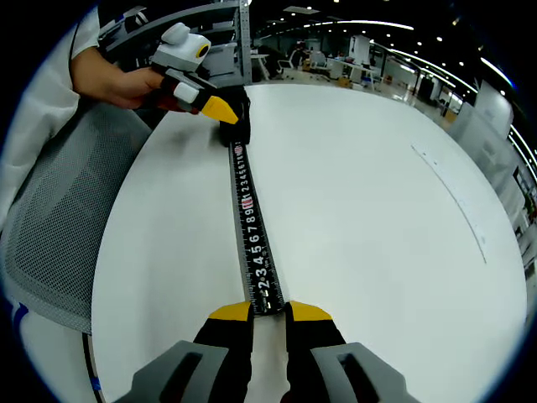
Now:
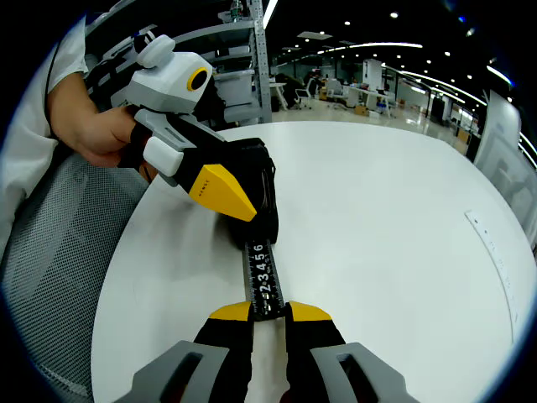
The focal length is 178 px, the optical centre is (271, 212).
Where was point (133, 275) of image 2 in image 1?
[149, 177]
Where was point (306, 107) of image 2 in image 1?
[288, 78]
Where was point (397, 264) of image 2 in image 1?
[336, 156]
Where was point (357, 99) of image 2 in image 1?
[340, 71]
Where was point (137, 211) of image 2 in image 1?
[145, 147]
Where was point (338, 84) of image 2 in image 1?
[322, 56]
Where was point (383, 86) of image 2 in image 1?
[369, 61]
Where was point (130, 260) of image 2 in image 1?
[145, 171]
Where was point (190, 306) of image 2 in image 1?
[194, 178]
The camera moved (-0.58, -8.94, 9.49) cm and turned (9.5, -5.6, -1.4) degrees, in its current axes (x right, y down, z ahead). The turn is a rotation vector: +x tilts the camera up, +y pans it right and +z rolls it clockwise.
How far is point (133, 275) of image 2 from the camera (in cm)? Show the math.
In image 1: (149, 177)
Lens distortion: too large to triangulate
Depth by eye ≈ 14.5 cm
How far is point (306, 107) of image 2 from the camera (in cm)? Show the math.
In image 1: (288, 78)
Lens distortion: too large to triangulate
Depth by eye ≈ 373.0 cm
